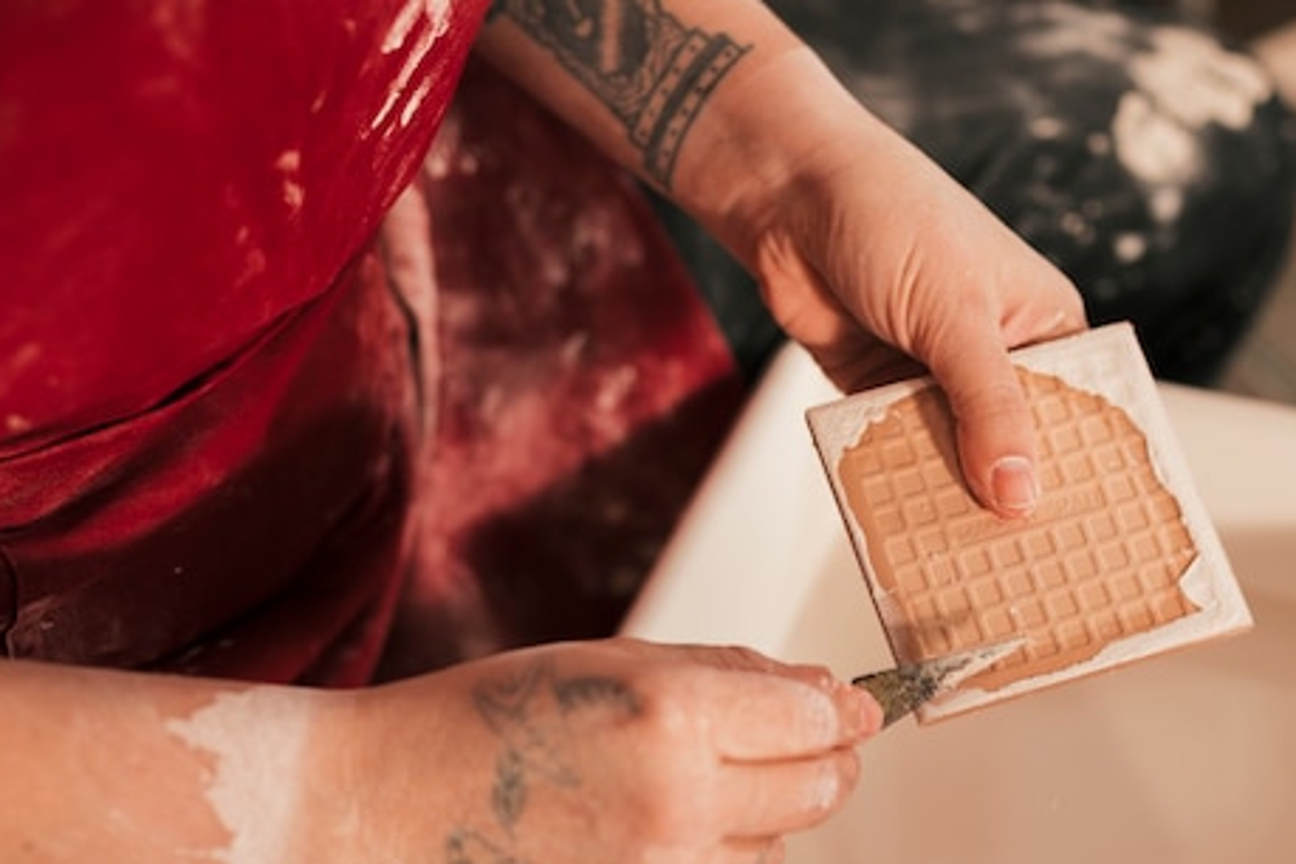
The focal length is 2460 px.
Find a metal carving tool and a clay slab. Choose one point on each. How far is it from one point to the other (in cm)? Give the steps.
Metal carving tool: at (930, 679), depth ≈ 65.0 cm
Clay slab: at (1046, 563), depth ≈ 67.6 cm
Gap in the image plane ≈ 4.6 cm
Depth gap = 67.6 - 65.0 = 2.6 cm
Total distance = √(gap in the image plane² + depth gap²) = √(4.6² + 2.6²) = 5.3 cm
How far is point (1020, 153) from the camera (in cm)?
84.8
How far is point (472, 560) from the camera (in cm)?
80.5
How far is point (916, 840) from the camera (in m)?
0.747
